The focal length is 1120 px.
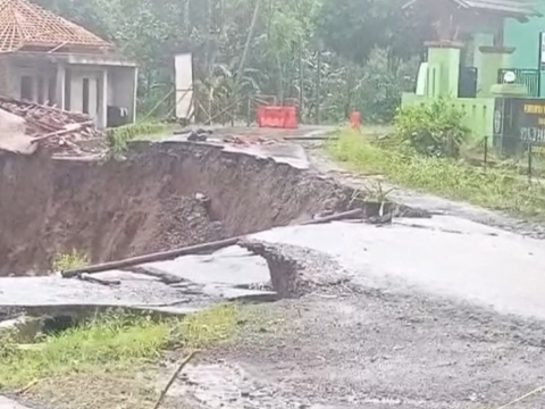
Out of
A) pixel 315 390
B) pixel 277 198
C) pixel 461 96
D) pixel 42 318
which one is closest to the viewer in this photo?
pixel 315 390

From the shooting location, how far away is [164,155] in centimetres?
2214

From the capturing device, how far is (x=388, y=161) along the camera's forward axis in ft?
61.4

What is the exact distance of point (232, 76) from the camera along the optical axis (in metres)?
35.9

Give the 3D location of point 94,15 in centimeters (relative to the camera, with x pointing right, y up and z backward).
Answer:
(-648, 689, -4072)

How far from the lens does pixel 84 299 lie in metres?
9.81

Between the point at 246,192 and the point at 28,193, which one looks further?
the point at 28,193

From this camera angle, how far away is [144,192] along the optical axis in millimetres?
22074

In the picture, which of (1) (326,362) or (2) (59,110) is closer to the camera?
(1) (326,362)

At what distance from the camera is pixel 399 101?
3617cm

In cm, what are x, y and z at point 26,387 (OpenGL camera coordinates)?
(-148, -110, -672)

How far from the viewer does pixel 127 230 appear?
72.0 ft

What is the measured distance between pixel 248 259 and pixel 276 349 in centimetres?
440

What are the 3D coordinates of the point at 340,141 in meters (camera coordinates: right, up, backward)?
(1.34, 1.25, -22.13)

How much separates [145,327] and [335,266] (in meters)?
2.41

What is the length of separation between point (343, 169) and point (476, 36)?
879 cm

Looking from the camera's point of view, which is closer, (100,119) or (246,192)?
(246,192)

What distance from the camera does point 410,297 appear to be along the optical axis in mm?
9214

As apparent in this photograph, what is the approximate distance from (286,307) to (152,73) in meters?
30.3

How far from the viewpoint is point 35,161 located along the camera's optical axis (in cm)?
2305

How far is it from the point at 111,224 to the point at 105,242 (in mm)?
521

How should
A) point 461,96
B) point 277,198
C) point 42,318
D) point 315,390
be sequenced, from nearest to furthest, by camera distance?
point 315,390
point 42,318
point 277,198
point 461,96

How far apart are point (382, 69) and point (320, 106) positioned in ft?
8.15
